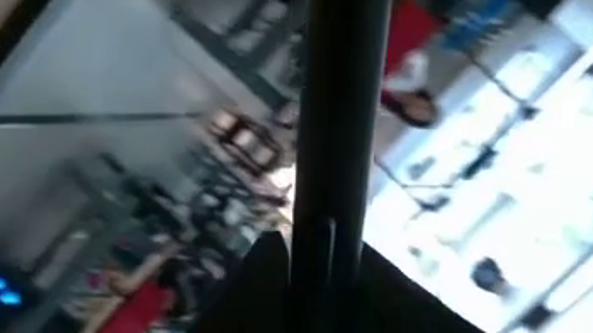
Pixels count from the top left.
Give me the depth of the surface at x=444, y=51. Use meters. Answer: Roughly 3.40m from the viewpoint.
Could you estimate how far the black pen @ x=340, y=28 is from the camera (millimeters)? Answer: That's 73mm.
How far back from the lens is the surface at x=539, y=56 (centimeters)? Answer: 338cm.
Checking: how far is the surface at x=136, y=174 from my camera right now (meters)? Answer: Maybe 3.40m.
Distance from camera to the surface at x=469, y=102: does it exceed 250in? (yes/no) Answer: no
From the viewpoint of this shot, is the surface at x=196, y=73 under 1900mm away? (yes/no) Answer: no
